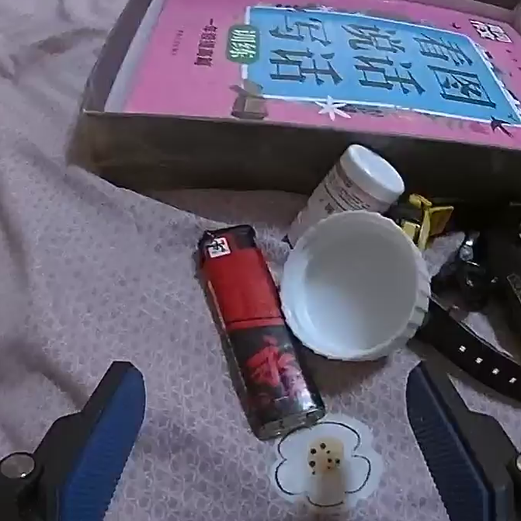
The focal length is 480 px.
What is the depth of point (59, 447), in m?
0.077
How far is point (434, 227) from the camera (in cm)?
20.6
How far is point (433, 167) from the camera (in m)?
0.202
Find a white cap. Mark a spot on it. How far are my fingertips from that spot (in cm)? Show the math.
Where the fingertips would meet: at (278, 369), depth ~ 13.1 cm
White cap: at (355, 282), depth ~ 16.7 cm
Forward = object depth - fingertip depth = 16.7 - 13.1 = 3.6 cm
Right of the fingertips ~ 2.7 cm
Down from the fingertips ~ -2.2 cm
Distance = sqrt(forward**2 + right**2 + down**2) = sqrt(3.6**2 + 2.7**2 + (-2.2)**2) = 5.0 cm
